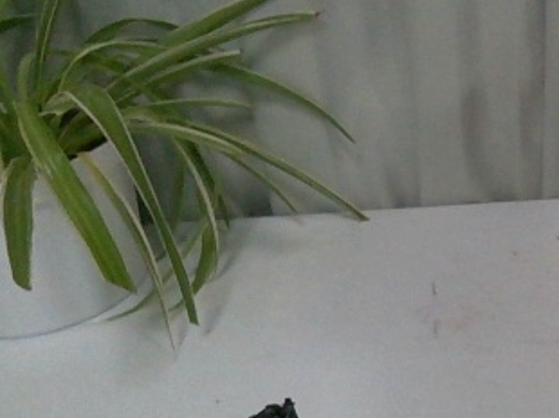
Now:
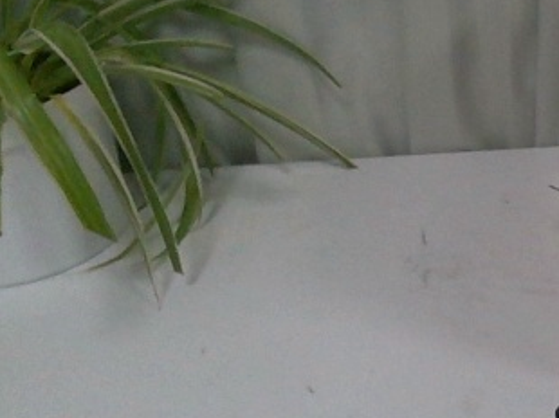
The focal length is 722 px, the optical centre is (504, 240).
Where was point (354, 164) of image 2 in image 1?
[366, 216]
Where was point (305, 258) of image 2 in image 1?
[318, 309]
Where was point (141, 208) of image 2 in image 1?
[160, 259]
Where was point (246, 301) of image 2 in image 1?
[260, 352]
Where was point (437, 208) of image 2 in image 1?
[447, 259]
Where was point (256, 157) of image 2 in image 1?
[271, 209]
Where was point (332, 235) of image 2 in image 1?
[345, 286]
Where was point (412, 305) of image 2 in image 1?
[422, 355]
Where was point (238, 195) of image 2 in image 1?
[253, 246]
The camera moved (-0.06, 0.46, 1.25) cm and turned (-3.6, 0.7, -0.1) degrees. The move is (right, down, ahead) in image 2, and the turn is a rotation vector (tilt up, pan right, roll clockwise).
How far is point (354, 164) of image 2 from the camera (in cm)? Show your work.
Same point in image 1: (366, 216)
Lens distortion: small
With the camera's turn undone = (366, 216) rotated by (3.6, -0.7, 0.1) degrees = (356, 170)
Shift in y = 170 − 164 = 6 px, too small to triangulate
Depth ≈ 65.3 cm
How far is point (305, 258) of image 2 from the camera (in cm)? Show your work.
Same point in image 1: (318, 309)
Lens distortion: small
With the camera's turn undone = (318, 309) rotated by (3.6, -0.7, 0.1) degrees = (309, 263)
Shift in y = 263 − 258 = 5 px, too small to triangulate
Depth ≈ 54.2 cm
